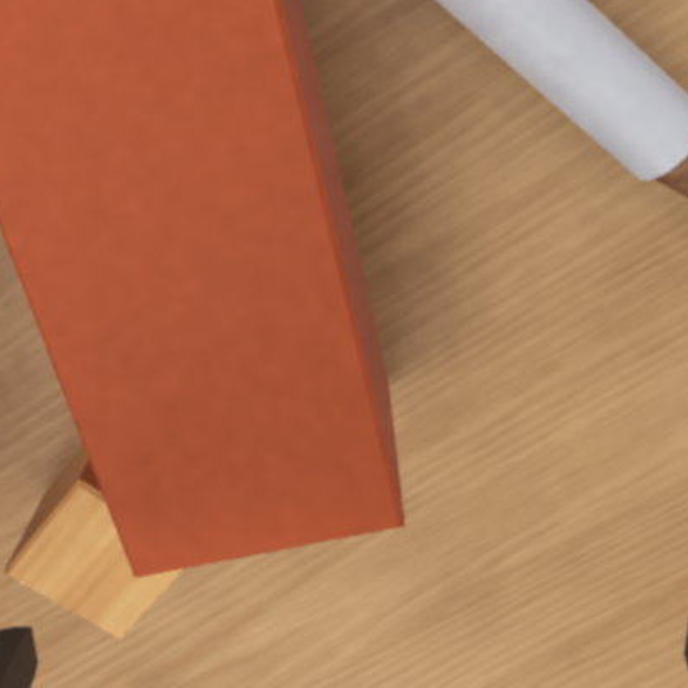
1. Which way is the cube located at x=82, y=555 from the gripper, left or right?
Left
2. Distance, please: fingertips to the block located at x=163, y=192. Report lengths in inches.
Approximately 3.0 inches
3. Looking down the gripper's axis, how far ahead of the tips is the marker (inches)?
Approximately 2.5 inches
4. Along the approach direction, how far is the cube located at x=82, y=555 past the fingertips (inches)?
Approximately 2.0 inches
